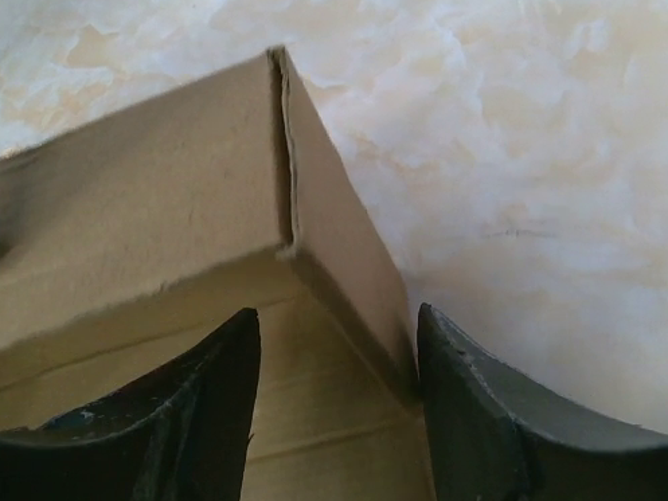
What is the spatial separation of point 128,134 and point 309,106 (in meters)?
0.04

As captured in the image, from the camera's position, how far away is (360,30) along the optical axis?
22.8cm

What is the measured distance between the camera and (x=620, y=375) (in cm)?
14.0

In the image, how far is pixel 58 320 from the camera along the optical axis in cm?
9.2

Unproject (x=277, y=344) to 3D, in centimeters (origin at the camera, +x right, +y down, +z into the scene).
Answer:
(-1.7, 2.9, 16.3)

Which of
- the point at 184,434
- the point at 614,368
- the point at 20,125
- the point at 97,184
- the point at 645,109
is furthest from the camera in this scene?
the point at 20,125

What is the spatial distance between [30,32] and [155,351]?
25.9cm

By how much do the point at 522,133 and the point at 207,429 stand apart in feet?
0.47

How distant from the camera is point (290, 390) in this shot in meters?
0.16

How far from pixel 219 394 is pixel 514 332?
9.2cm

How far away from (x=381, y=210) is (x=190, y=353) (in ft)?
0.32

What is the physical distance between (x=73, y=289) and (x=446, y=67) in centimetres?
16.2

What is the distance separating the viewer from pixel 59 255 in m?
0.10

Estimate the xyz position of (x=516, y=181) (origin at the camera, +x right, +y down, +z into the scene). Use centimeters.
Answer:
(6.1, -2.3, 17.4)

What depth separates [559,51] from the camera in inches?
7.48

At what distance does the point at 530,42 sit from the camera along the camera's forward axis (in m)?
0.20

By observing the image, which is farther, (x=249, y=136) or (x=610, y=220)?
(x=610, y=220)

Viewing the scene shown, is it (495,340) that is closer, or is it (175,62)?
(495,340)

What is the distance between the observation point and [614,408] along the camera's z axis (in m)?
0.14

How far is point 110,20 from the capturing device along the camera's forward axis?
295 mm

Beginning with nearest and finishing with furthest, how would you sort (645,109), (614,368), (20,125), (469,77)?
(614,368) < (645,109) < (469,77) < (20,125)

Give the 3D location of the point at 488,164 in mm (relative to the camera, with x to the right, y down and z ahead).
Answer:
(54, -30, 180)

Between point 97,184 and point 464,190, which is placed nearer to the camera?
point 97,184
